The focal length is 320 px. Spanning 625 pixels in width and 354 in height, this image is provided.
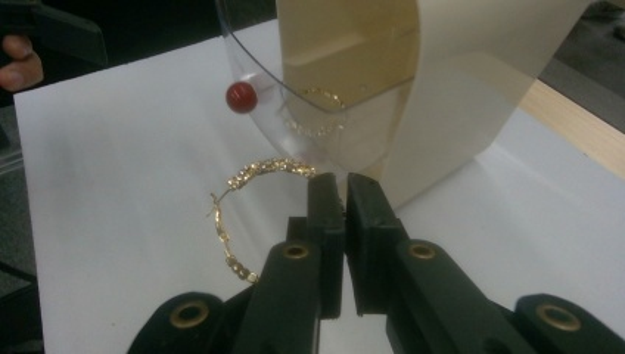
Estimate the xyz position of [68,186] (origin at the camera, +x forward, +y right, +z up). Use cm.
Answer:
(30.4, -23.3, -0.8)

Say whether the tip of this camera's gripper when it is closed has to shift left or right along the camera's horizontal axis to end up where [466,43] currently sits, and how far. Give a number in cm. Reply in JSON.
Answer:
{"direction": "right", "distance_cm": 6.3}

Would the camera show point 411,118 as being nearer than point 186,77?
Yes

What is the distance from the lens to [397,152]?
0.621 ft

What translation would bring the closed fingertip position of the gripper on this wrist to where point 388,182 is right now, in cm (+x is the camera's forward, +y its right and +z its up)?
(10.4, 4.3, 0.5)

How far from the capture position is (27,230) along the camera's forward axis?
3.370 feet

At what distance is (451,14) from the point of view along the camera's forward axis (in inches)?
5.17

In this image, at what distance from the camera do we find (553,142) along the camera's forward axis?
0.34 m

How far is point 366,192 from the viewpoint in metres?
0.09

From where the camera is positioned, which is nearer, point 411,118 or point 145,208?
point 411,118

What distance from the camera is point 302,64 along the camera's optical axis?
251mm

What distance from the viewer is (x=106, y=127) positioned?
34.8cm

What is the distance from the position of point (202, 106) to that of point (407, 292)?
1.154 ft

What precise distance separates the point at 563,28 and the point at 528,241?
0.17m

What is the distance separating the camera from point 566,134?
368 millimetres

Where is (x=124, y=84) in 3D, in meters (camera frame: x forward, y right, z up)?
(0.388, -0.228, 0.114)

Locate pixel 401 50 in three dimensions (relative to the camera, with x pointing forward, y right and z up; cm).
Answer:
(30.8, 8.8, 12.3)

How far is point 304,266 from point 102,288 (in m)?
0.26

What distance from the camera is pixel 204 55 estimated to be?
1.387 feet

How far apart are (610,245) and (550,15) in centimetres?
21.4

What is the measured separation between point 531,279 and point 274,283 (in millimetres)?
274

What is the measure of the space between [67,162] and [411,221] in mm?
342

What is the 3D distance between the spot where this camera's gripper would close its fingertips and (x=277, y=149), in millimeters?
85

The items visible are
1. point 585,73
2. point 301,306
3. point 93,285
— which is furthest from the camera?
point 585,73

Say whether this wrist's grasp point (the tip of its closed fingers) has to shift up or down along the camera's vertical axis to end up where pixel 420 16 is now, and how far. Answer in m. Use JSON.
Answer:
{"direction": "up", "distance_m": 0.070}

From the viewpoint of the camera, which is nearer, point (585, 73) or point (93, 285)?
point (93, 285)

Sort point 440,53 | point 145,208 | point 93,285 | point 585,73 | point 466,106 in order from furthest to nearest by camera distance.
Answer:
1. point 585,73
2. point 145,208
3. point 93,285
4. point 466,106
5. point 440,53
